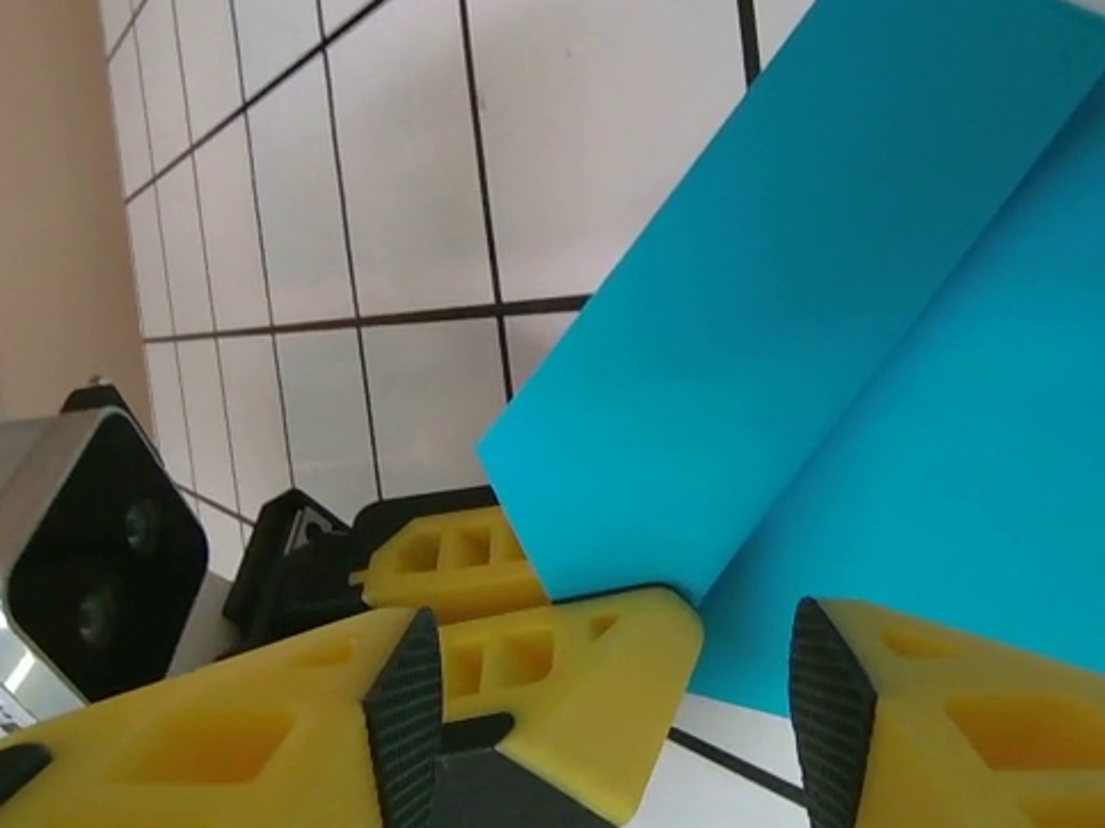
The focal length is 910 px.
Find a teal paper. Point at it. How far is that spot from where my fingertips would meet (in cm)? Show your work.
Where the fingertips would meet: at (616, 649), depth ≈ 9.3 cm
Teal paper: at (929, 76), depth ≈ 12.7 cm
Forward = object depth − fingertip depth = 12.7 − 9.3 = 3.4 cm
Right of the fingertips ≈ 4.5 cm
Down from the fingertips ≈ -6.8 cm
Total distance = √(forward² + right² + down²) = √(3.4² + 4.5² + (-6.8)²) = 8.8 cm
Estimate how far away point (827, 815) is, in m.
0.083
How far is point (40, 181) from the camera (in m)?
0.652
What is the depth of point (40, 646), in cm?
12.9
